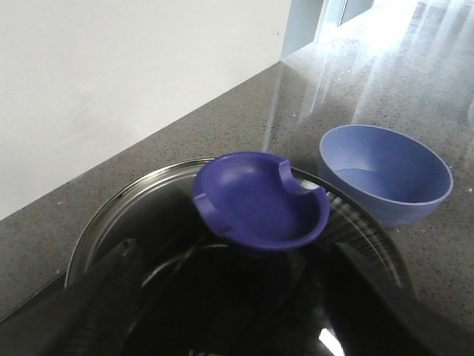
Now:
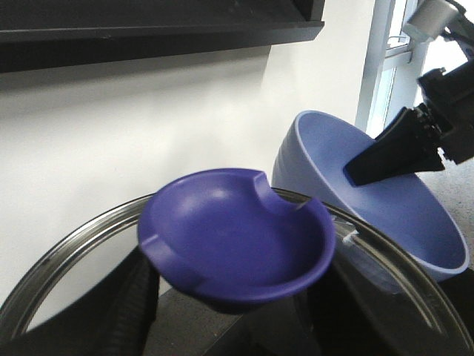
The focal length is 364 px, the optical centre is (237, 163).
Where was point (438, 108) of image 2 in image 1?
out of view
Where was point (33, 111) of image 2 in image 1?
out of view
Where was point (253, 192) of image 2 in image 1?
moved
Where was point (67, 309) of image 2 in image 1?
on the gripper
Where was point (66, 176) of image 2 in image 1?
out of view
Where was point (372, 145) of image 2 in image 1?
moved
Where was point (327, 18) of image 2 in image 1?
out of view
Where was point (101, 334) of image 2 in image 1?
on the gripper
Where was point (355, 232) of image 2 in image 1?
moved
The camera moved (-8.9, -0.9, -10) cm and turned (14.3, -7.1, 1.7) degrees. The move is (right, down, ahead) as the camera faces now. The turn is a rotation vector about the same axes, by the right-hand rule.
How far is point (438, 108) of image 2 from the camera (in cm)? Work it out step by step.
Match in image 1: out of view, so can't triangulate
Depth: about 26.6 cm
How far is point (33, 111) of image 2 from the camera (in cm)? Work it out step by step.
Match in image 1: out of view, so can't triangulate
Depth: about 27.6 cm
